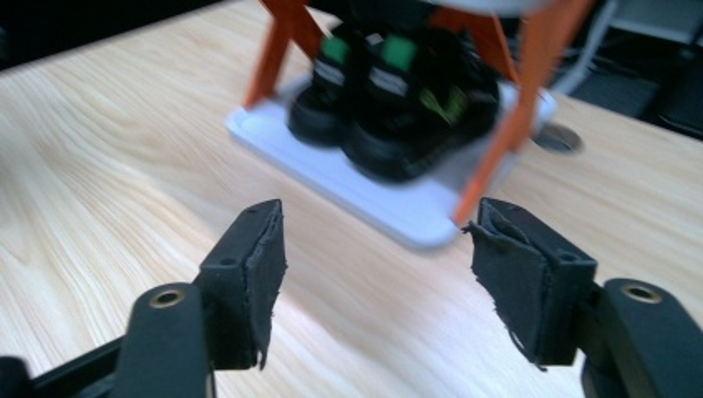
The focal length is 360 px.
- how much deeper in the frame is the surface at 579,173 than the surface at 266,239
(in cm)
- 23.7 cm
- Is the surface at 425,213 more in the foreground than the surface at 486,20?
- yes
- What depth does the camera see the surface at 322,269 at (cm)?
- 24.9 cm
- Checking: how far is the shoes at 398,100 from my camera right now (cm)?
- 26.7 cm
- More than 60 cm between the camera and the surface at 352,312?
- no
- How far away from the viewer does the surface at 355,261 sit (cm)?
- 25.4 cm
